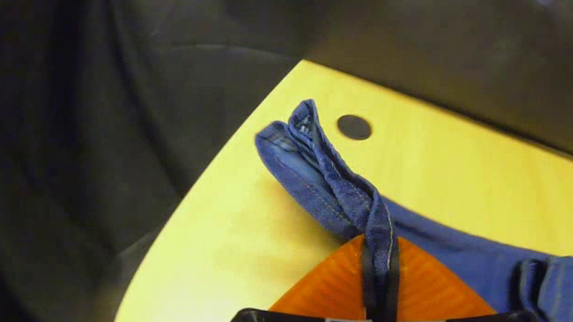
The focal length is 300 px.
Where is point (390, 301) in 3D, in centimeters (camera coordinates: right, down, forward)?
(3.1, 5.7, 8.9)

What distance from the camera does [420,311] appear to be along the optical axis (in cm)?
8.0

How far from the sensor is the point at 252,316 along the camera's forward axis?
82mm

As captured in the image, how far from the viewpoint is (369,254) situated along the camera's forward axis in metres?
0.117

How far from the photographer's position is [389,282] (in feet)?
0.326

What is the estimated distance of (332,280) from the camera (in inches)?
4.22

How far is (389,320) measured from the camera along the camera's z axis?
0.262 ft

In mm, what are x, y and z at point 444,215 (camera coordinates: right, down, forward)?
(175, 77, 300)

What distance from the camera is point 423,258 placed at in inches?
4.37

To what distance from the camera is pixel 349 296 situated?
0.315ft
